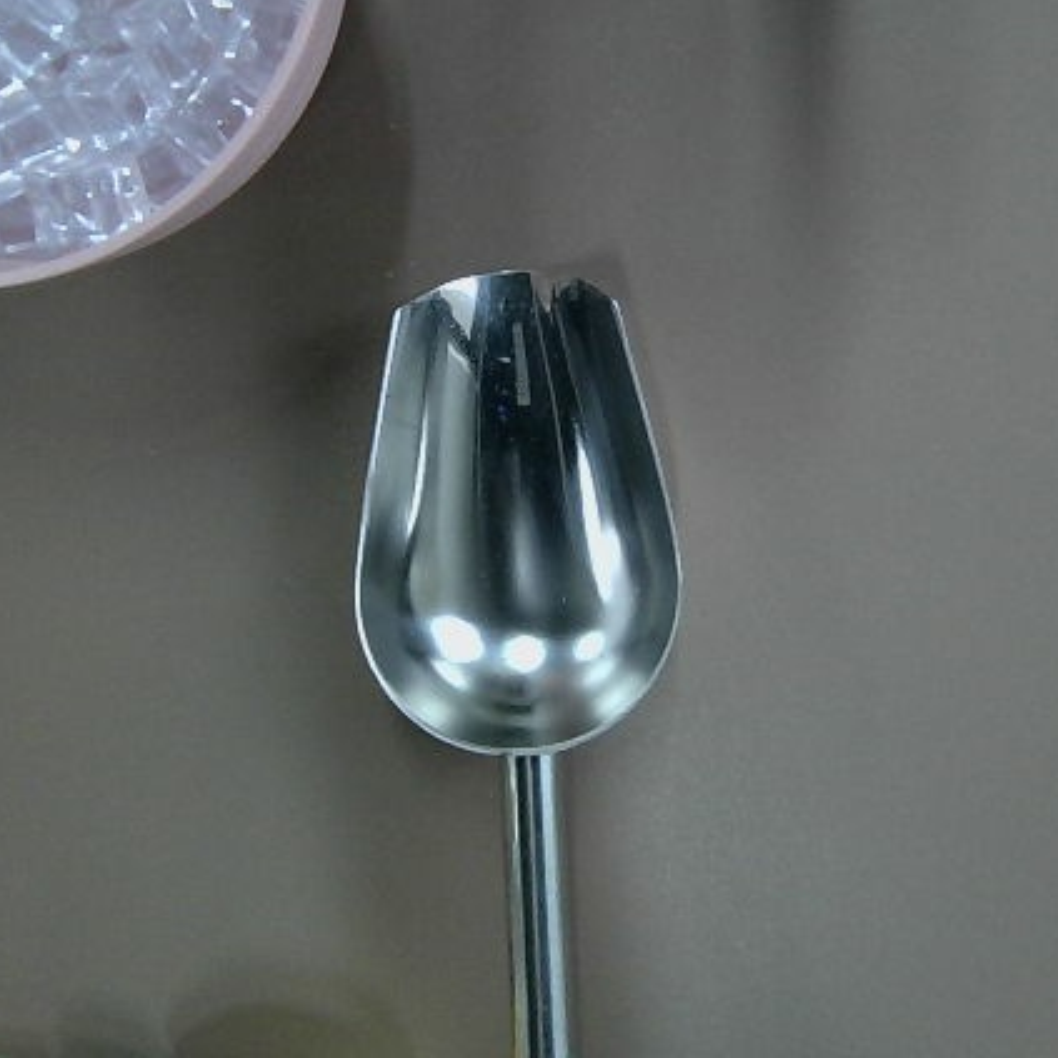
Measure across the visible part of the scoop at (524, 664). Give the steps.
Actual span: about 8.6 cm
Endpoints: (368, 664), (661, 664)
Span in the image = 661 - 368 = 293 px
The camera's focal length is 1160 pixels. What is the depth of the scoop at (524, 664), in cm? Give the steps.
Depth = focal length * actual span / span in the image = 1160 * 8.6 / 293 = 34.0 cm
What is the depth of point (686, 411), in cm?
37.6
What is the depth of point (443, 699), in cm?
33.9
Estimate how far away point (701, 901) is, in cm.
39.0
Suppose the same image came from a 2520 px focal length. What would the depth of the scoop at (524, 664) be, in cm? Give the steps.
Depth = focal length * actual span / span in the image = 2520 * 8.6 / 293 = 74.0 cm
